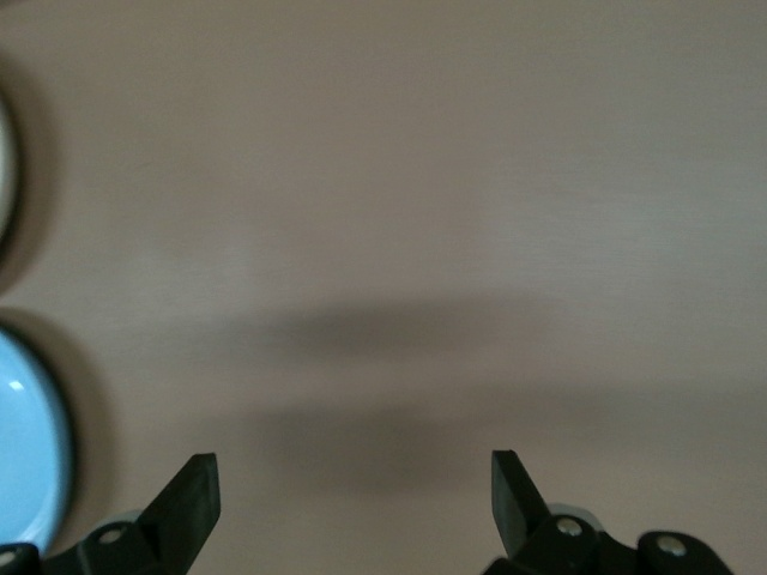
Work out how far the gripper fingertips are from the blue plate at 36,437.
Approximately 24.9 cm.
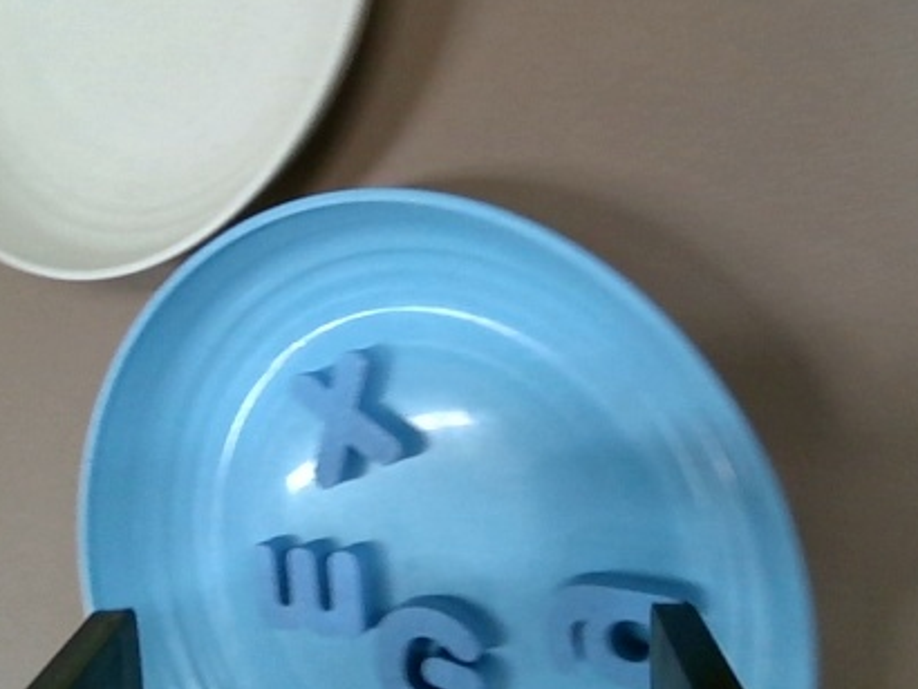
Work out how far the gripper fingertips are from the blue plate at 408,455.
Approximately 6.5 cm.
